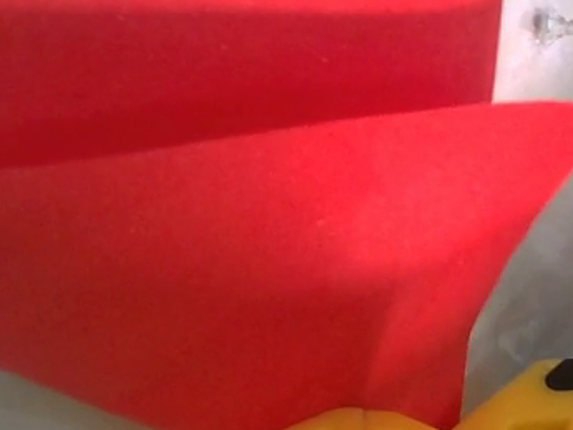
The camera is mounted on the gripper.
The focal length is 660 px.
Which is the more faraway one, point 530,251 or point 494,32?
point 530,251
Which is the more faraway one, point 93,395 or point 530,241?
point 530,241
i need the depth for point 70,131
2.6 inches
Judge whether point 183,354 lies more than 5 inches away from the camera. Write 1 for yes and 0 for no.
0
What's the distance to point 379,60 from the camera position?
3.4 inches
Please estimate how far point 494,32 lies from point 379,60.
0.9 inches
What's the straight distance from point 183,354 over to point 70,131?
1.1 inches
